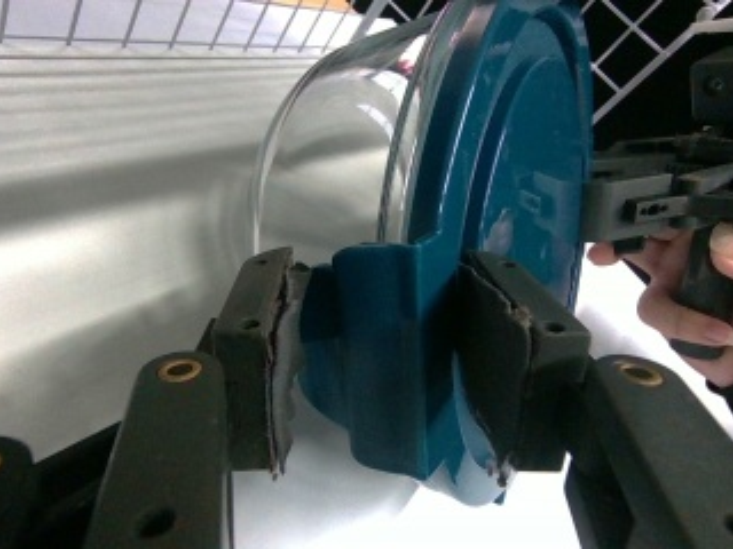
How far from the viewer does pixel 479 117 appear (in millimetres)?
99

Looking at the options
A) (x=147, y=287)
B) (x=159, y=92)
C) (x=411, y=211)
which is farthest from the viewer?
(x=159, y=92)

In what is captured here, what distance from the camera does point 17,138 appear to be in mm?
151

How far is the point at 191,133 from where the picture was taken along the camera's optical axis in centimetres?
20.4

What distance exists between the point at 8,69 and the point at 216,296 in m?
0.11

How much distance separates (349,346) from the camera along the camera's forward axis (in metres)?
0.10

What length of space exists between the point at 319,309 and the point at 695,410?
0.213ft

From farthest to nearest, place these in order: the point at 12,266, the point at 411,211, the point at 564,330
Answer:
the point at 12,266, the point at 411,211, the point at 564,330

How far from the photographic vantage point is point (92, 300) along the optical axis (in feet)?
0.45

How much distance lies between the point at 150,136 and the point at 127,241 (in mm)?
56

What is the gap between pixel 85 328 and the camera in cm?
13.1

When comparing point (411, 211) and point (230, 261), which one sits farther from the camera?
point (230, 261)

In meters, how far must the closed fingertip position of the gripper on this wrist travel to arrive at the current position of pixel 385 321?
0.02

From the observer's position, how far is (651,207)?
0.20 m

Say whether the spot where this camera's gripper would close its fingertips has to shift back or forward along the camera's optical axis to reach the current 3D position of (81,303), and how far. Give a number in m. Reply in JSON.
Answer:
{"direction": "forward", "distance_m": 0.020}

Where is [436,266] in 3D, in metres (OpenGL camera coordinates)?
(0.013, 0.002, -0.094)

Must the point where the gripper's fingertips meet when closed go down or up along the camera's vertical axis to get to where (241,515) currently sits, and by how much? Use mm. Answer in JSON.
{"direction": "down", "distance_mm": 63}

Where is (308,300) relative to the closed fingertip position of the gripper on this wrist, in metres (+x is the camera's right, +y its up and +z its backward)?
(-0.014, 0.002, 0.012)

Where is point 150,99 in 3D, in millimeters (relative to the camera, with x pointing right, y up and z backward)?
(-90, 73, -200)

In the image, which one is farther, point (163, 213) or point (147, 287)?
point (163, 213)

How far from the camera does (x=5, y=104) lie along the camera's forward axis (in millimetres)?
155

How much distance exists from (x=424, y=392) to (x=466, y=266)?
0.085 feet

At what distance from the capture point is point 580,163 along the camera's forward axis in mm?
195

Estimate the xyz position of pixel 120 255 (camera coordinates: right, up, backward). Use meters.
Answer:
(-0.077, 0.006, -0.150)

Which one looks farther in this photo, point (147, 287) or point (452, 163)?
point (147, 287)

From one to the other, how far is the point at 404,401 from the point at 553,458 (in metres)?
0.03

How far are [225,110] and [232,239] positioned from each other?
7.8 cm
